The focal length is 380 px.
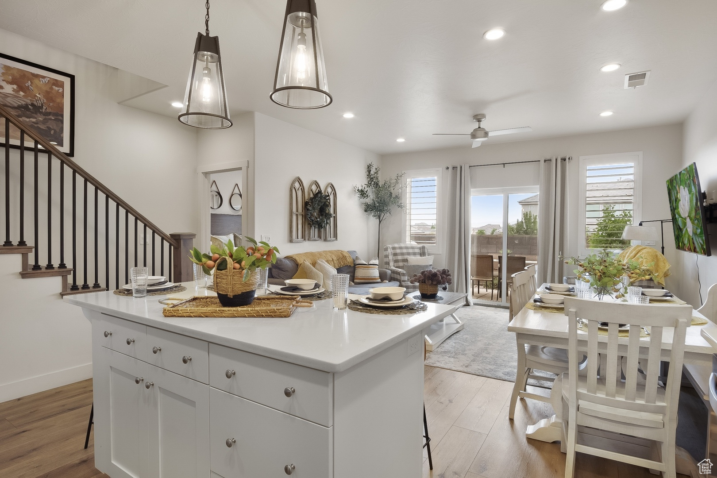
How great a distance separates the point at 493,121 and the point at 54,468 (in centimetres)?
528

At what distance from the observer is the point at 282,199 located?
5023 mm

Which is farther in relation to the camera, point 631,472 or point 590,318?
point 631,472

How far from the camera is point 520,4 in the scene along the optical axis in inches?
94.7

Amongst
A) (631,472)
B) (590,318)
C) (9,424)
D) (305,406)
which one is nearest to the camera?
(305,406)

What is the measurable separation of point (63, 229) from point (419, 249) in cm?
493

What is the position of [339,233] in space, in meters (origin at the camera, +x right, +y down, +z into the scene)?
(-0.31, -0.10, 6.24)

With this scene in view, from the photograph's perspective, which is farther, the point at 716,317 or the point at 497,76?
the point at 497,76

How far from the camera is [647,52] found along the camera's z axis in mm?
3023

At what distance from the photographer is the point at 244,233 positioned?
4723mm

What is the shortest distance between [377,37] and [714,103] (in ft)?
10.7

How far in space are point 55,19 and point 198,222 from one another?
2.86 meters

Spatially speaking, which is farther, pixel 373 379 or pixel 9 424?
pixel 9 424

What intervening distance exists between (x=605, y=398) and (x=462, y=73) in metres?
2.80

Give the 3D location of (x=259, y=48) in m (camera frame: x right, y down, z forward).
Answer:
(-0.77, -1.48, 2.98)

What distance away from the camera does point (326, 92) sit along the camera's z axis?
137cm

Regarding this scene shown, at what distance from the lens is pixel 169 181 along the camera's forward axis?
16.0ft

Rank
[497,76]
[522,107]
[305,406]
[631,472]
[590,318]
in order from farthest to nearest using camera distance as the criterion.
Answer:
[522,107] > [497,76] > [631,472] > [590,318] > [305,406]

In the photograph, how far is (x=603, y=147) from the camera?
5566 mm

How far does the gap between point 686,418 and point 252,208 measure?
433 centimetres

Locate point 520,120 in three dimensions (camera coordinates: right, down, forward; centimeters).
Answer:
(209, -153, 495)

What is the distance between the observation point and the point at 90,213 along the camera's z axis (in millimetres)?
4098

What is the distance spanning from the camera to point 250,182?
15.1 ft
